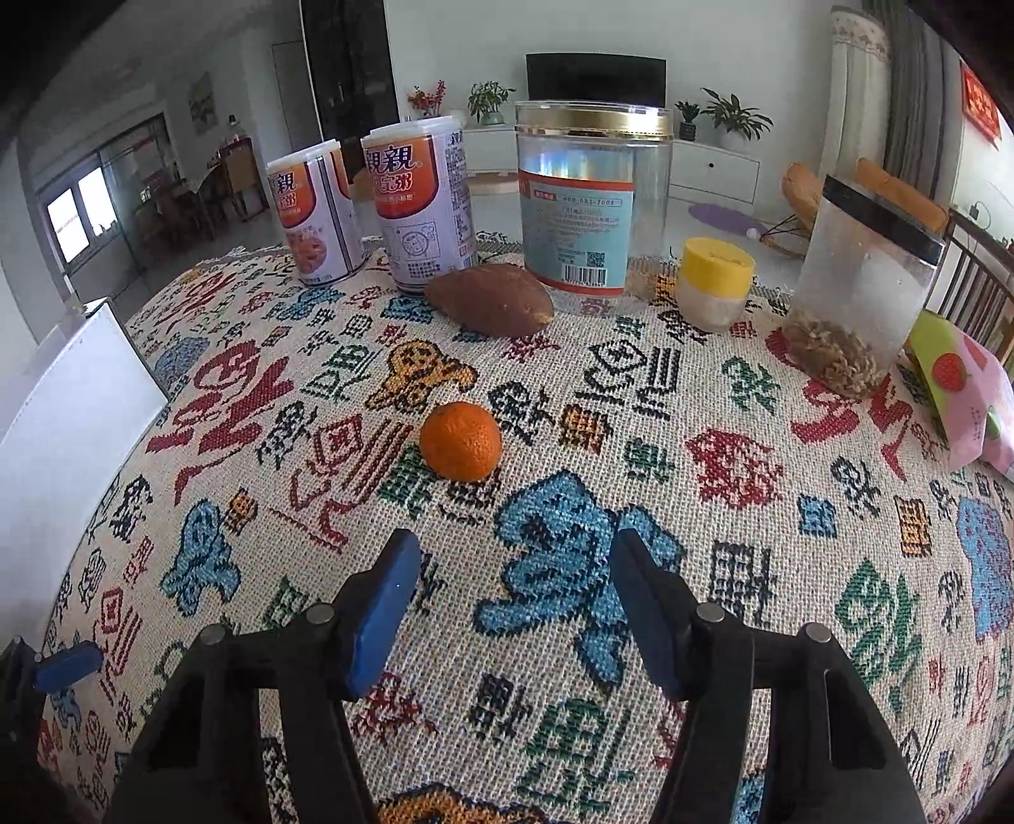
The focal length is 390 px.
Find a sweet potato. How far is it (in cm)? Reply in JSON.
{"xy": [488, 299], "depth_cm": 19.0}
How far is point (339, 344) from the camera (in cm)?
22.5
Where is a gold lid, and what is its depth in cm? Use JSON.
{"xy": [594, 122], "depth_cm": 14.1}
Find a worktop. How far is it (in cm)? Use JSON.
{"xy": [728, 507], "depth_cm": 13.7}
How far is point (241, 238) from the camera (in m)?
2.372
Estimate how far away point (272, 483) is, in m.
0.160
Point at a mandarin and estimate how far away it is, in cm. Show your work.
Location: (460, 440)
Edge pixels: (419, 442), (502, 442)
Apparent size = 502 - 419 = 83 px
True size ≈ 3.1 cm
Depth = focal length · true size / apparent size = 390 · 3.1 / 83 = 14.6 cm
